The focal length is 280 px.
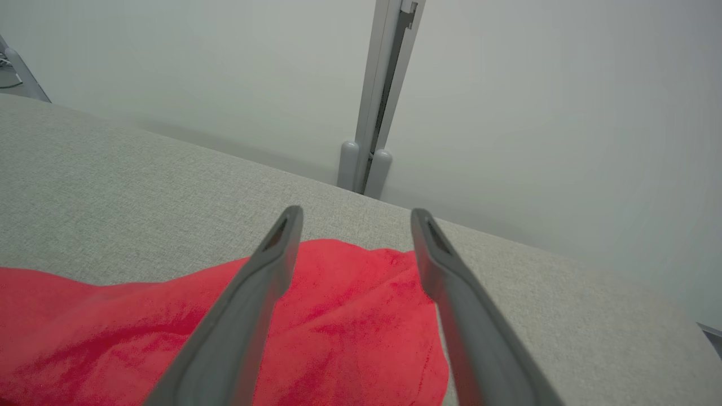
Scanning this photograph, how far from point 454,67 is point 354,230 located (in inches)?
12.29

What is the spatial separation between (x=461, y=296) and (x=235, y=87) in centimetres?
60.9

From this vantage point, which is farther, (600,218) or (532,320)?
(600,218)

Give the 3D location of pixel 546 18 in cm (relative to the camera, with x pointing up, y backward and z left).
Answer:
(23.7, -35.1, -24.5)

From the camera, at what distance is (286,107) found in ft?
1.82

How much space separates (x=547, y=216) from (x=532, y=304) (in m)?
0.38

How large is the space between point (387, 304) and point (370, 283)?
2.5cm

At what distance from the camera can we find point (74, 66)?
62.3cm

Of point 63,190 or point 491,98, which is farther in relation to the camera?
point 491,98

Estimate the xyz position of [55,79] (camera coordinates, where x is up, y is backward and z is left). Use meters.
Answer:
(0.313, -0.676, 0.795)

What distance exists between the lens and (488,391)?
0.05 meters

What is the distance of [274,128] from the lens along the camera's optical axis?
600mm

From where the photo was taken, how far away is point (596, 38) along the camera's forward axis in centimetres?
34.8

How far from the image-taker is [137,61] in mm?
569

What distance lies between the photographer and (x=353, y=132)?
1.829 ft

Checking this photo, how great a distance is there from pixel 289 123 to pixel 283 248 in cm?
54.0

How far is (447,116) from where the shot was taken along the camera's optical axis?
19.02 inches

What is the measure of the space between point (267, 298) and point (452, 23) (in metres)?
0.44

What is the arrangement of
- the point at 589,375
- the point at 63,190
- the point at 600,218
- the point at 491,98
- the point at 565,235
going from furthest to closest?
the point at 565,235
the point at 600,218
the point at 491,98
the point at 63,190
the point at 589,375

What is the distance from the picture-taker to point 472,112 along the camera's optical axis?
465 mm

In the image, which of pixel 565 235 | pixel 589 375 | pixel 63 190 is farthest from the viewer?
pixel 565 235

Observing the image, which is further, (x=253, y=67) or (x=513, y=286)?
(x=253, y=67)

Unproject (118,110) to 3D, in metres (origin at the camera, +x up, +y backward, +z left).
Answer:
(0.229, -0.694, 0.624)
